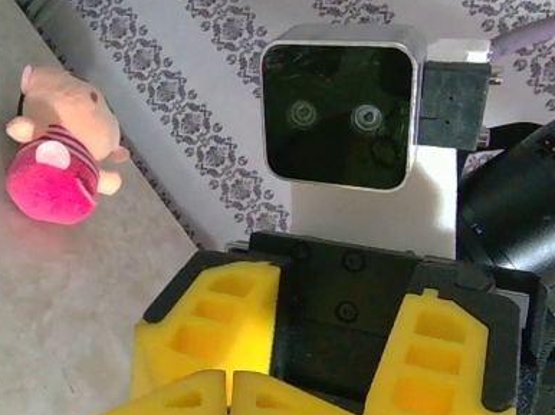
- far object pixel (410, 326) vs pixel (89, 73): pixel (89, 73)
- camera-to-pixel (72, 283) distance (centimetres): 52.0
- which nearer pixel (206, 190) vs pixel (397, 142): pixel (397, 142)
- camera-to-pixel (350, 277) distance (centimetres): 17.0
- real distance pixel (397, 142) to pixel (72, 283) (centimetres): 43.6
